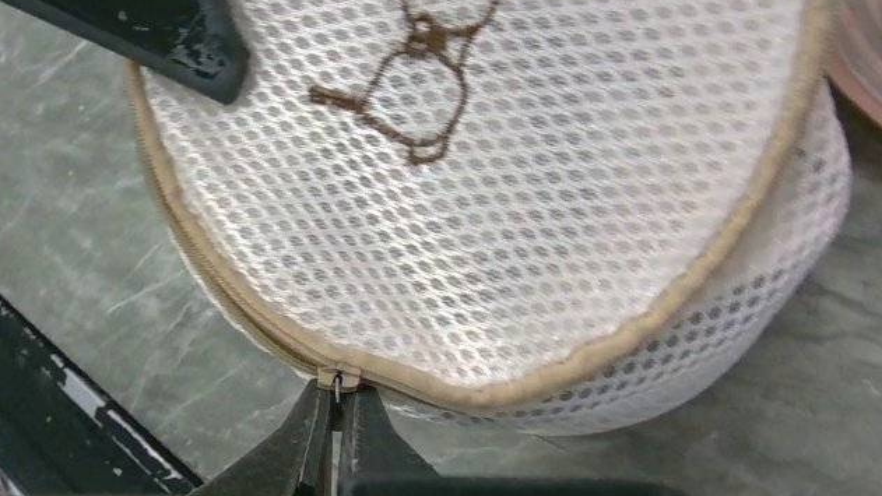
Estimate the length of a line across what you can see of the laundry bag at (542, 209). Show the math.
Physical size ~ 15.7 cm
Opposite edges: (161, 209), (844, 209)
Apparent size = 844 - 161 = 683 px
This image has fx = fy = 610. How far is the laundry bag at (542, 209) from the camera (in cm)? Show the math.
Distance from the camera = focal length * physical size / apparent size = 610 * 15.7 / 683 = 14.0 cm
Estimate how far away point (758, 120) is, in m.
0.120
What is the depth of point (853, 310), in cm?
21.4
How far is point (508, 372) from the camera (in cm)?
13.0
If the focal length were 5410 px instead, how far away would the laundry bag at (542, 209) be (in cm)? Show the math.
Distance from the camera = focal length * physical size / apparent size = 5410 * 15.7 / 683 = 124.4 cm
